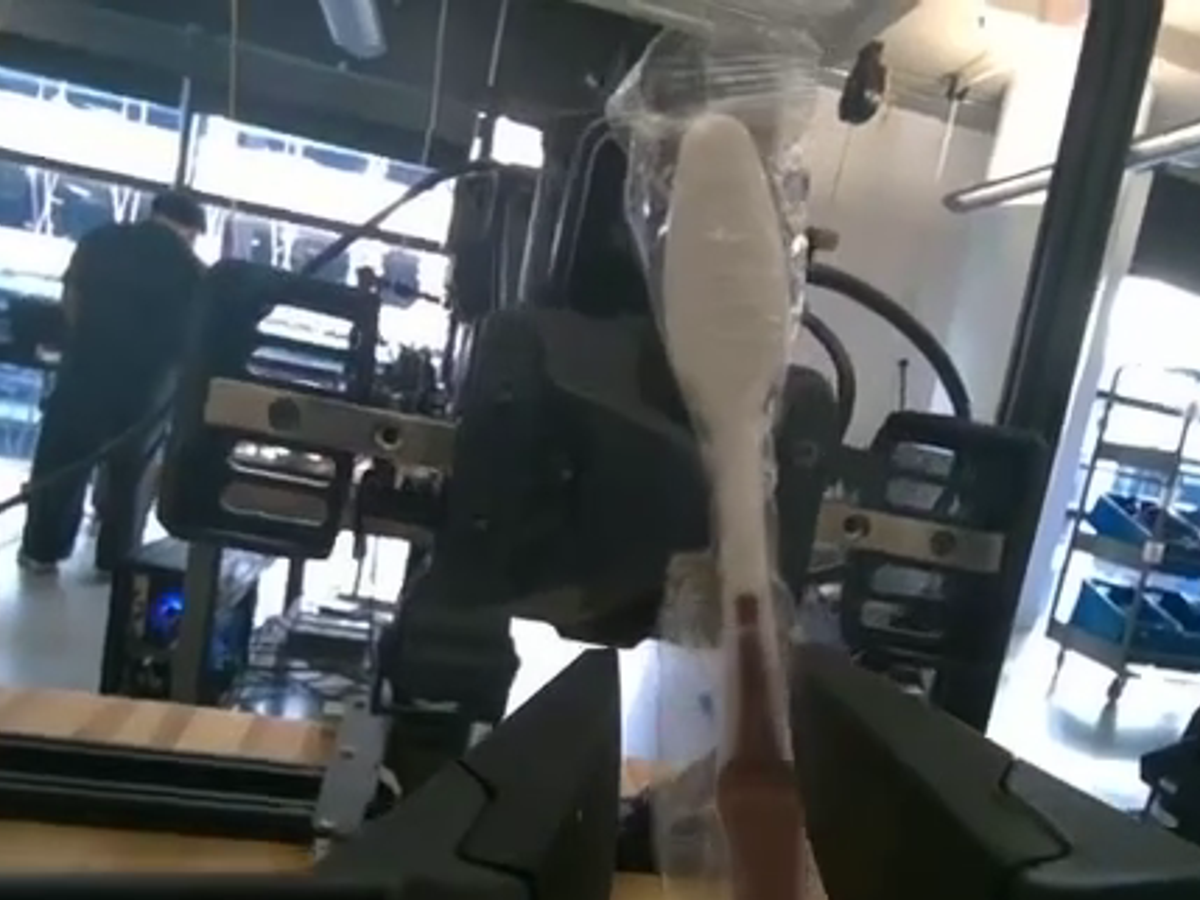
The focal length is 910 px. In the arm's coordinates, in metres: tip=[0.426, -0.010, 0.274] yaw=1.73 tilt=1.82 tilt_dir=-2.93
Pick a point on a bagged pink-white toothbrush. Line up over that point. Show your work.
Bagged pink-white toothbrush: pixel (728, 308)
Going straight down, the gripper lands at: (715, 669)
Gap right in the picture ≈ -0.006 m
Gap up in the picture ≈ 0.005 m
Picture right, in the arm's axes = (cos(yaw), sin(yaw)) = (cos(1.73), sin(1.73)) = (-0.159, 0.987)
Picture up, in the arm's axes = (-sin(yaw), cos(yaw)) = (-0.987, -0.159)
Move = gap right * picture right + gap up * picture up = -0.006 * (-0.159, 0.987) + 0.005 * (-0.987, -0.159) = (-0.004, -0.007) m
New position = tip + move = (0.426, -0.010) + (-0.004, -0.007) = (0.422, -0.017) m
Distance to move = sqrt((-0.004)^2 + (-0.007)^2) = 0.008 m
Lined up before the move (within 0.02 m)? 0.008 < 0.02, so yes
